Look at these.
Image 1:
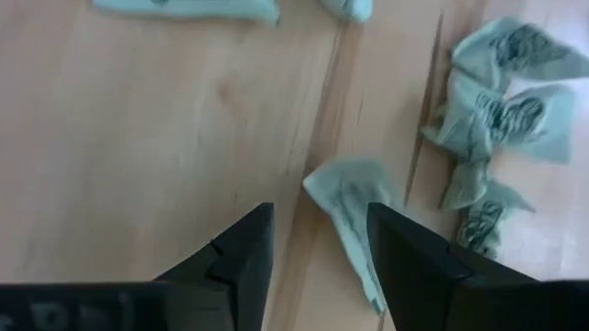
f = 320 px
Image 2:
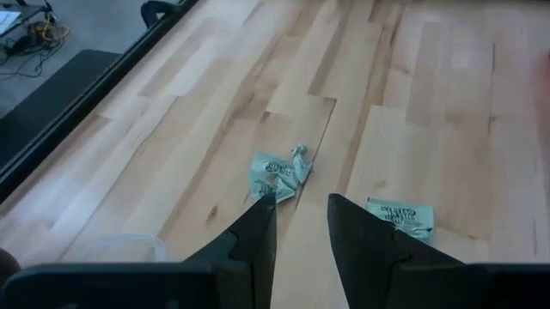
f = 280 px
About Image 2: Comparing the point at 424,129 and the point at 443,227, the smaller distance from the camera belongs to the point at 443,227.
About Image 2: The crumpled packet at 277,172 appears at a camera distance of 30.6 centimeters.
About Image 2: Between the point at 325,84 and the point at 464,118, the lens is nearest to the point at 464,118.
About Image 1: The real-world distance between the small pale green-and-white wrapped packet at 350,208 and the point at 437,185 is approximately 4.3 centimeters.
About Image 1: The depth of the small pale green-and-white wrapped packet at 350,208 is 11.5 centimeters.
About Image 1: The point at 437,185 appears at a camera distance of 13.1 centimeters.
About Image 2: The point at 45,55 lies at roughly 154.2 centimeters from the camera.
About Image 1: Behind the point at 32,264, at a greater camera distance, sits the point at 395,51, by 3.2 centimeters.
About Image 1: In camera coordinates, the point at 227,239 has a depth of 7.7 centimeters.
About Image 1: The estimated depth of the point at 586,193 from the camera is 15.0 centimeters.
